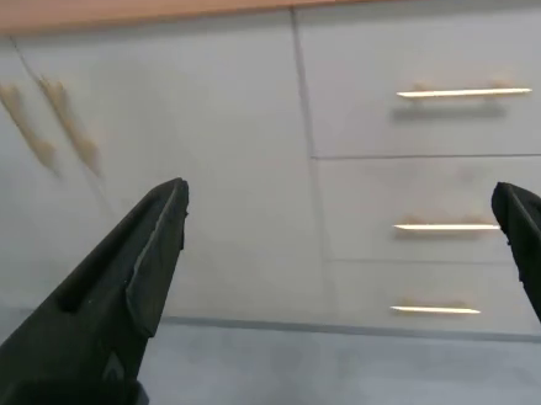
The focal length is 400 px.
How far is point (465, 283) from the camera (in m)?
0.727
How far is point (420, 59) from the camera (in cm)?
46.0
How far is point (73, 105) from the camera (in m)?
0.550
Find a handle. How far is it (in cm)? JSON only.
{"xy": [8, 91], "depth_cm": 54.4}
